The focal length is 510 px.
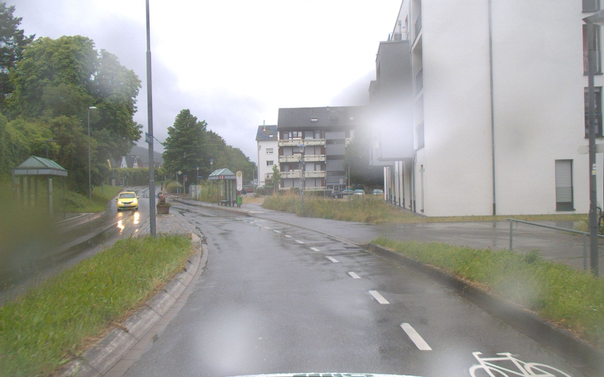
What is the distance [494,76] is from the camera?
25170mm

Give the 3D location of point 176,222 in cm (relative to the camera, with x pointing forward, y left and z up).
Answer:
(2565, 659, -178)

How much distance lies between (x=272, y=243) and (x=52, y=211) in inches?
741

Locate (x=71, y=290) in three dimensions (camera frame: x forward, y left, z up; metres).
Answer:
(5.95, 2.76, -1.18)

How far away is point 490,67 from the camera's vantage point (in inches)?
991

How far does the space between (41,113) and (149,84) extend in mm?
41704

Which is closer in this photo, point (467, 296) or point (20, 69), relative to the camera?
point (467, 296)

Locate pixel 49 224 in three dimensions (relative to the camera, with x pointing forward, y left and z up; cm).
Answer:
(2345, 1188, -171)

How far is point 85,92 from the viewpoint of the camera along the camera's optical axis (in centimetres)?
4902

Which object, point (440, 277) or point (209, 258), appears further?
point (209, 258)

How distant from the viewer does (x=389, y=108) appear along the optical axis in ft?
101

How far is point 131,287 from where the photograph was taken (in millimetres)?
6618

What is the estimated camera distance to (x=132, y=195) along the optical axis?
44.2 m

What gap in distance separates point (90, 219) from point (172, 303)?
25943mm

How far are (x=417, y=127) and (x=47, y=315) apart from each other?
2608cm

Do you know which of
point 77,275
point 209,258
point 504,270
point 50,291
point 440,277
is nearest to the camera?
point 50,291

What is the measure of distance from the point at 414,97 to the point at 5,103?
4759 cm

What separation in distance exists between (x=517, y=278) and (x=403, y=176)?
2885 centimetres

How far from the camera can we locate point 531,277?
23.3 ft

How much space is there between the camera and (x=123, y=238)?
477 inches

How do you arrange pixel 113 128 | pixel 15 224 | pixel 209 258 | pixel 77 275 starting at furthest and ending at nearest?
1. pixel 113 128
2. pixel 15 224
3. pixel 209 258
4. pixel 77 275

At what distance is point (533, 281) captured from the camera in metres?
6.63

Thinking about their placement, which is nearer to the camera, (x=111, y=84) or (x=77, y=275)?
(x=77, y=275)
